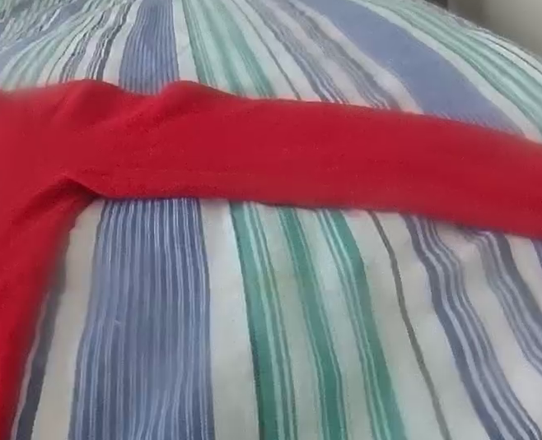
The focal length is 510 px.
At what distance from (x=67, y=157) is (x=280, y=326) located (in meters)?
0.19

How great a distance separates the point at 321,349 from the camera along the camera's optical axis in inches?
6.86

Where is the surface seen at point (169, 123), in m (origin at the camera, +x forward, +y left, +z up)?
(0.323, 0.063, 0.064)

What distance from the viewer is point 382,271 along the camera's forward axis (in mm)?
204

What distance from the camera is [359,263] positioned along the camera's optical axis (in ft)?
0.69

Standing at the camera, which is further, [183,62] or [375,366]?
[183,62]

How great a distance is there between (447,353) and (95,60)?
0.44 metres

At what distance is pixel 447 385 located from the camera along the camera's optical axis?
0.16 m

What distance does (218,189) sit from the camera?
256mm

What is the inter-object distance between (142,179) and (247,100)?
4.31 inches

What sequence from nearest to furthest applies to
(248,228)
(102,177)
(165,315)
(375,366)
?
(375,366) < (165,315) < (248,228) < (102,177)

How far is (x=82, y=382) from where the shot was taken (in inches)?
6.58

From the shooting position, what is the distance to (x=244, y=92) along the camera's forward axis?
364 millimetres

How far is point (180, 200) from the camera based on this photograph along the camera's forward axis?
0.844 ft

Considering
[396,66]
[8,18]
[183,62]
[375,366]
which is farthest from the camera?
[8,18]

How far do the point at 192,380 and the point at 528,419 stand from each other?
0.12 metres

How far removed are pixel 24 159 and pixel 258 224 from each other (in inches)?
7.18

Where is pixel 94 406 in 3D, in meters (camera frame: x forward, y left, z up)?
(0.158, 0.061, -0.063)

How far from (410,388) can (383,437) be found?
0.85 inches

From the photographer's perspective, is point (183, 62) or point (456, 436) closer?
point (456, 436)

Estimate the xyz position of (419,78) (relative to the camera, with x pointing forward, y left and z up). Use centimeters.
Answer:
(35.3, -10.9, 10.8)

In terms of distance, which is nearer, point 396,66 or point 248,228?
point 248,228

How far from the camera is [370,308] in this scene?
0.622 ft
